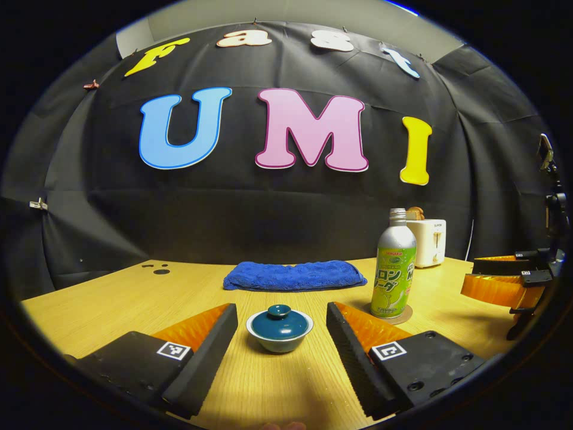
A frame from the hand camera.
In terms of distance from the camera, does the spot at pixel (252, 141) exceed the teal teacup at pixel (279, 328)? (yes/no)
Yes
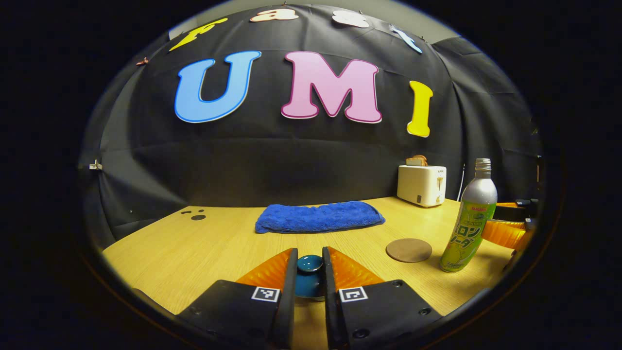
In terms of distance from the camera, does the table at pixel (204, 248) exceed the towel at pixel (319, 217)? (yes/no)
No
